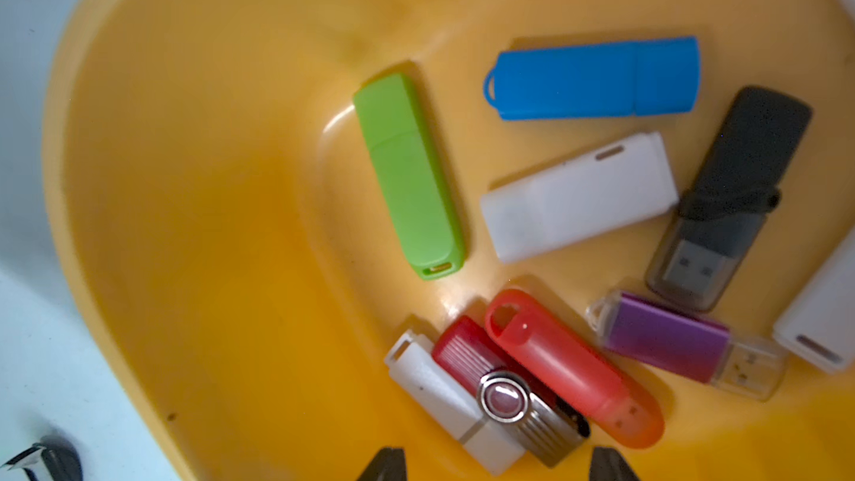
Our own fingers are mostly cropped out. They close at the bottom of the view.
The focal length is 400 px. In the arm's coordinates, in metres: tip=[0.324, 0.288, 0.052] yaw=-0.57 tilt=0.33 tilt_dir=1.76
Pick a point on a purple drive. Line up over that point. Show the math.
Purple drive: pixel (689, 345)
Spot straight below the gripper: (515, 376)
Error right in the picture: about 0.052 m
Error up in the picture: about 0.018 m
Picture right, in the arm's axes = (cos(yaw), sin(yaw)) = (cos(-0.57), sin(-0.57)) = (0.842, -0.540)
Picture up, in the arm's axes = (-sin(yaw), cos(yaw)) = (0.540, 0.842)
Move = error right * picture right + error up * picture up = 0.052 * (0.842, -0.540) + 0.018 * (0.540, 0.842) = (0.054, -0.013) m
Goal = tip + move = (0.324, 0.288) + (0.054, -0.013) = (0.378, 0.275) m
Distance to move = sqrt(0.054^2 + (-0.013)^2) = 0.056 m
Lined up before the move (within 0.02 m)? 0.056 >= 0.02, so no
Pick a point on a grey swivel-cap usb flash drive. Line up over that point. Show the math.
Grey swivel-cap usb flash drive: pixel (732, 195)
Spot straight below the gripper: (515, 376)
Error right in the picture: about 0.057 m
Error up in the picture: about 0.059 m
Picture right, in the arm's axes = (cos(yaw), sin(yaw)) = (cos(-0.57), sin(-0.57)) = (0.842, -0.540)
Picture up, in the arm's axes = (-sin(yaw), cos(yaw)) = (0.540, 0.842)
Move = error right * picture right + error up * picture up = 0.057 * (0.842, -0.540) + 0.059 * (0.540, 0.842) = (0.080, 0.019) m
Goal = tip + move = (0.324, 0.288) + (0.080, 0.019) = (0.404, 0.307) m
Distance to move = sqrt(0.080^2 + 0.019^2) = 0.082 m
Lined up before the move (within 0.02 m)? 0.082 >= 0.02, so no
